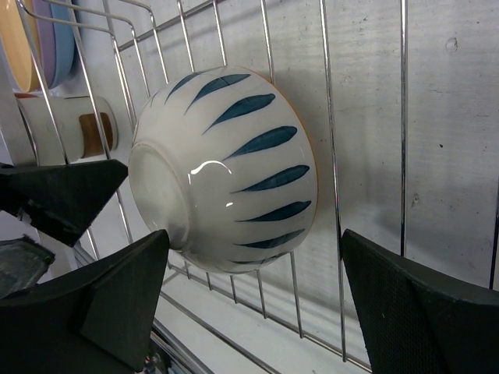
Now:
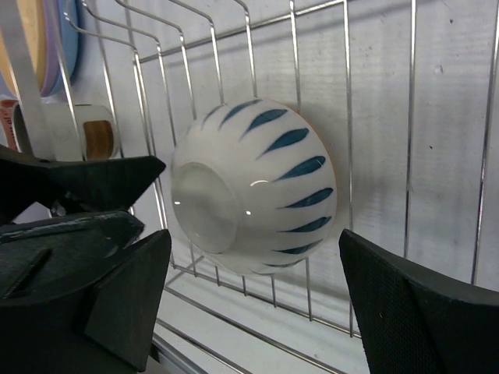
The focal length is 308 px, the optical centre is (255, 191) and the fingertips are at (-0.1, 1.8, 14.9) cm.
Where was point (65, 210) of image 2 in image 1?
[31, 218]
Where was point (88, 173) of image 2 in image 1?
[47, 179]
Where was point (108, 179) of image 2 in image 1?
[69, 185]
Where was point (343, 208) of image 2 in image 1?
[328, 207]
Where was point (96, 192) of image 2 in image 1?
[58, 199]
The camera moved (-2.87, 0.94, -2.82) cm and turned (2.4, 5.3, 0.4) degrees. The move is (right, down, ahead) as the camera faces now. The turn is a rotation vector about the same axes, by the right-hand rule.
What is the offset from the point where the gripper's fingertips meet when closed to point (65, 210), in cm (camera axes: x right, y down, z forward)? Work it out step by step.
Match in image 1: (31, 218)
Lens distortion: small
With the camera's turn undone = (31, 218) rotated by (-2.4, -5.3, -0.4) degrees = (-17, 235)
Disparity in x = -17 − 65 = -82 px
Pixels from centre = -17 − 255 = -272 px
Depth = (focal length × move right − pixels from centre × move ahead) ÷ disparity = (308 × (-2.87) − (-272) × (-2.82)) ÷ (-82) = (-883.96 − 767.04) ÷ (-82) = -1651 ÷ (-82) = 20.1 cm
Right of the camera ≈ -12.6 cm
Down from the camera ≈ 1.3 cm
From the fingertips = (right, down, depth) − fingertips = (-12.6, 1.3, 20.1) − (-0.1, 1.8, 14.9) = (-12.5, -0.5, 5.2) cm
If I closed now, would that point be between the fingertips? no
